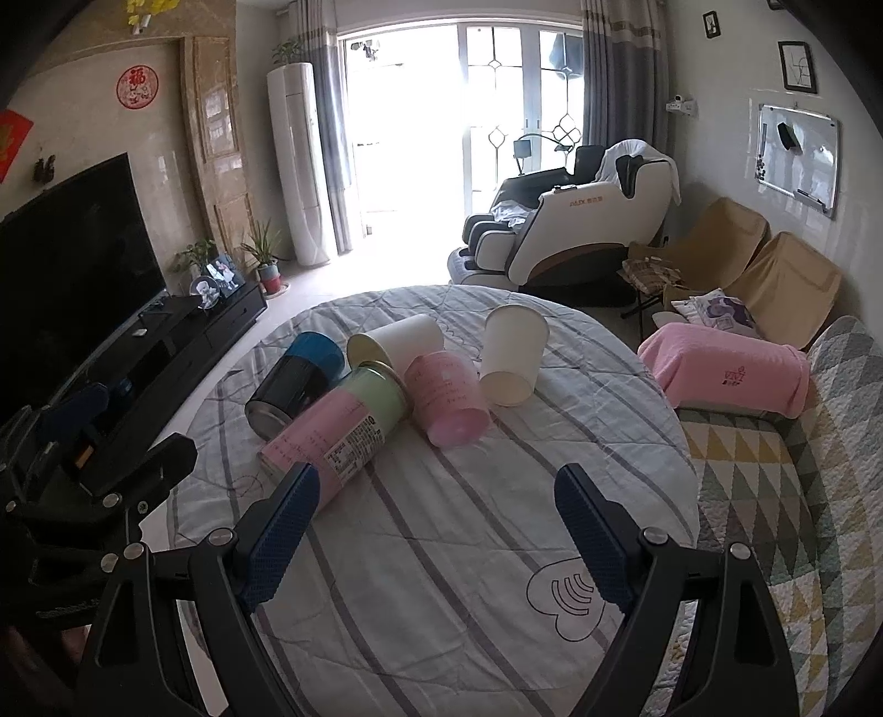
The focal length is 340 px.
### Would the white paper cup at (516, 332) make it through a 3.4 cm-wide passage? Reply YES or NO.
NO.

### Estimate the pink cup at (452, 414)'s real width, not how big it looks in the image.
About 5.7 cm.

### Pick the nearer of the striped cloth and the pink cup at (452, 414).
The striped cloth.

